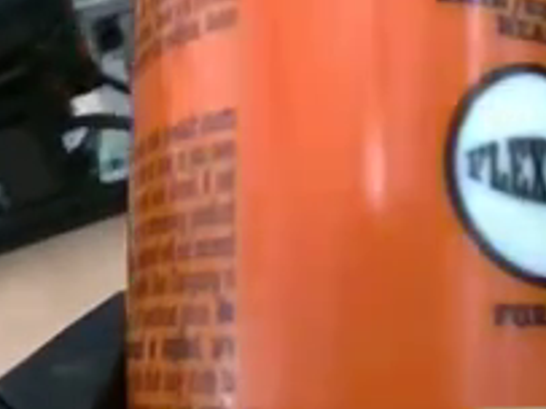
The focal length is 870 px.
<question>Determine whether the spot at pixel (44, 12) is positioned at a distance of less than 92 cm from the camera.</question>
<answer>yes</answer>
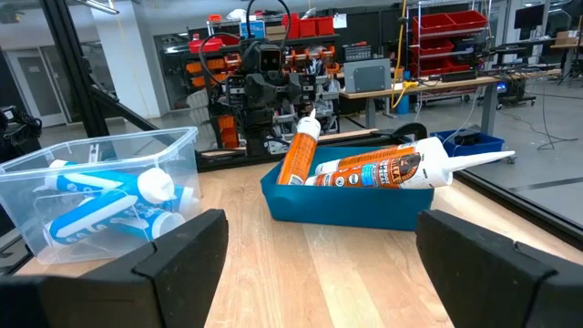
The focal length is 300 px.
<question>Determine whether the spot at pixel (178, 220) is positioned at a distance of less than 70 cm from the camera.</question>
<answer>yes</answer>
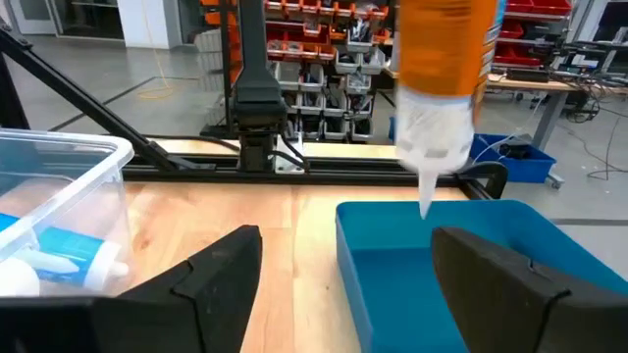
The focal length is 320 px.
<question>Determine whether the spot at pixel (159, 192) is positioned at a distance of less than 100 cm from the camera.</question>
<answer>yes</answer>
